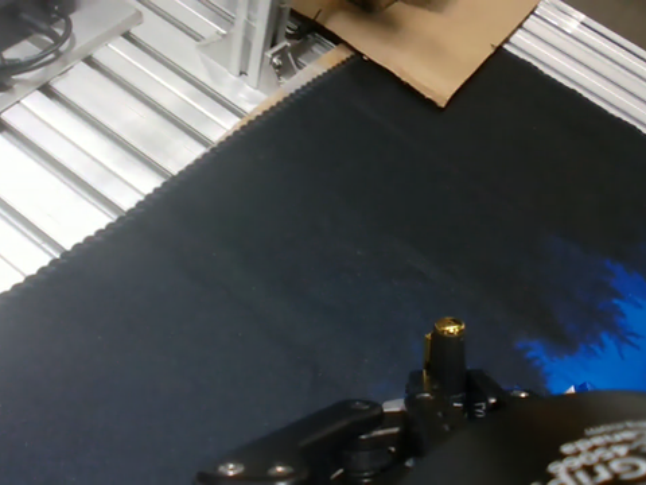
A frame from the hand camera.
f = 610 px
1. Looking at this photo, what's the depth of the spot at pixel column 540, row 345?
Close to 41.1 cm.
2. distance camera the spot at pixel column 630, row 123
It's 61.4 cm away.
3. quick q: the spot at pixel column 477, row 112 under 30 cm from the cam?
no
4. How far off is the spot at pixel column 477, row 112 from the spot at pixel column 540, row 345?
~24.2 cm
5. Is the spot at pixel column 545, row 86 or the spot at pixel column 284, row 132 the nearer one?
The spot at pixel column 284, row 132 sits closer.
6. I want to know how far the spot at pixel column 222, row 101 is from the camera.
Depth: 48.9 cm.
7. What depth would a depth sensor at the camera report for the spot at pixel column 364, row 189?
Approximately 46.2 cm.
